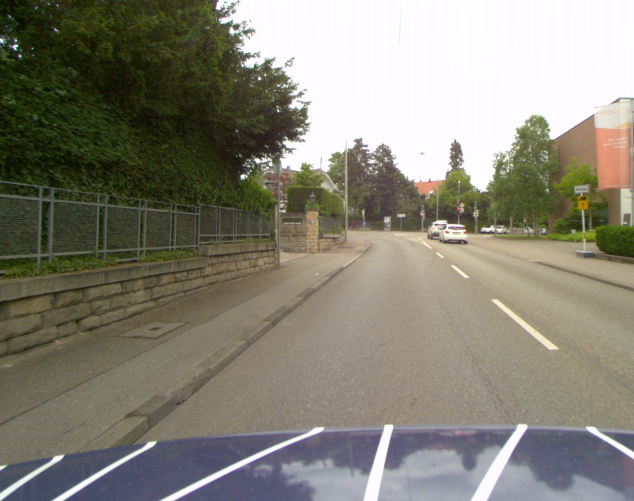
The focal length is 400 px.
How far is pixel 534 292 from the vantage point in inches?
330

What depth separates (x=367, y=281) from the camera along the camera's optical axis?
11.2 m

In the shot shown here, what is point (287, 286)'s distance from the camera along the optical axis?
406 inches

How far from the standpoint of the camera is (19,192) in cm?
518

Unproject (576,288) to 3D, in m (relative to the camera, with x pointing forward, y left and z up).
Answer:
(8.97, -6.55, -0.98)

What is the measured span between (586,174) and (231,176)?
25703mm

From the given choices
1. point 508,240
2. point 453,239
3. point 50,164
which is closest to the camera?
point 50,164

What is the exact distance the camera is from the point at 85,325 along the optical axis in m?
5.82

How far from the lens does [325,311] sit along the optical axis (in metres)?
7.77

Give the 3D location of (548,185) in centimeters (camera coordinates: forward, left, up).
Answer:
(3078, -2008, 559)

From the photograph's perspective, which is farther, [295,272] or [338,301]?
[295,272]

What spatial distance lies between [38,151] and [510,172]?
36199 mm

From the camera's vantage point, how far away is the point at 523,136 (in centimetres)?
3327

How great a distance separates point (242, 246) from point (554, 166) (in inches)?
1239

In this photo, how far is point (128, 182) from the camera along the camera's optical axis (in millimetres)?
6595

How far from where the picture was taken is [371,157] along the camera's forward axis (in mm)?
73020

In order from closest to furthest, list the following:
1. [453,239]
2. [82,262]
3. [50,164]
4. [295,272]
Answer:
[50,164]
[82,262]
[295,272]
[453,239]

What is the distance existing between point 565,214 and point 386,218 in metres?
40.0

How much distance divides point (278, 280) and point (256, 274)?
2.47 feet

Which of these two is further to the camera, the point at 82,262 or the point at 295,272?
the point at 295,272

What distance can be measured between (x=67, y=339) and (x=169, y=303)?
2.10 meters

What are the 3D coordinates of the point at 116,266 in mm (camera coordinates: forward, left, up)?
(6673, 2916, -218)

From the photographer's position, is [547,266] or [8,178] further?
[547,266]
